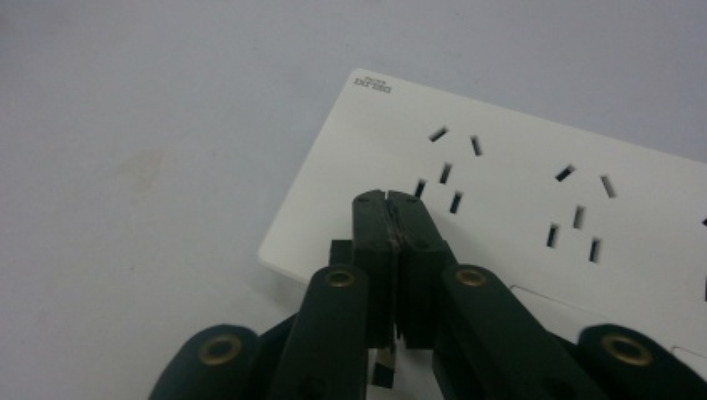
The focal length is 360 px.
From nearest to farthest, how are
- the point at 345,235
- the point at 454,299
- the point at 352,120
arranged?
the point at 454,299, the point at 345,235, the point at 352,120

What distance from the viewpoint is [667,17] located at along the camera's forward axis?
174mm

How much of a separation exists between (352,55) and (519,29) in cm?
8.4

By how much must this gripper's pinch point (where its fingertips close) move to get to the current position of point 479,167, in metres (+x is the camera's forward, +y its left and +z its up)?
(0.012, -0.035, 0.018)

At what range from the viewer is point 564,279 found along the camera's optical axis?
4.27 inches

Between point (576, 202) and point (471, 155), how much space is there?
3.7 cm

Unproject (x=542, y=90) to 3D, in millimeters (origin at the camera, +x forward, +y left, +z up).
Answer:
(164, -86, 50)

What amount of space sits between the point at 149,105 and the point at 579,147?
188 mm

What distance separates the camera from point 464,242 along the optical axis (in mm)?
115

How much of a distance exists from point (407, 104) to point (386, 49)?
5.8 cm

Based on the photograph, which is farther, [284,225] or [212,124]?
[212,124]

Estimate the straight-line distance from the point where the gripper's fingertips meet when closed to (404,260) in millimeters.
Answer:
36

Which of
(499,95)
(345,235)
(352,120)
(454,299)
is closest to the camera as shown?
(454,299)

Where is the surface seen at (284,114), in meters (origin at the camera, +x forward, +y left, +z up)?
(0.169, 0.032, 0.040)

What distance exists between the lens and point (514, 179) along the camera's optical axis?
122mm

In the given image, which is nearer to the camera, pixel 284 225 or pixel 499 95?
pixel 284 225

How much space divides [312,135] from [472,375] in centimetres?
12.3

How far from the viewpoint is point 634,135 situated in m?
0.15

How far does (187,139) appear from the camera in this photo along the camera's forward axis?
0.17 m

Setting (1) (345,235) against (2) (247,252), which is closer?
(1) (345,235)

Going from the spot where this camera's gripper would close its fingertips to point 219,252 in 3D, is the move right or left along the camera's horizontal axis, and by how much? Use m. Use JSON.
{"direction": "left", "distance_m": 0.063}

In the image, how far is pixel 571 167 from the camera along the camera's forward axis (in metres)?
0.12

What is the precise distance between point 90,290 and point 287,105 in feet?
0.37

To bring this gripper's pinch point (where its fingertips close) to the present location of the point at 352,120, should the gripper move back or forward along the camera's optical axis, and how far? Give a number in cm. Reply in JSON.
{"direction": "forward", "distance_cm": 2.4}

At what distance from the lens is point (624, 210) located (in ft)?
0.38

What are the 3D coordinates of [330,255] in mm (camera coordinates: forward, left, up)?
(89, 5, -14)

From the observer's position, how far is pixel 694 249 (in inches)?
4.30
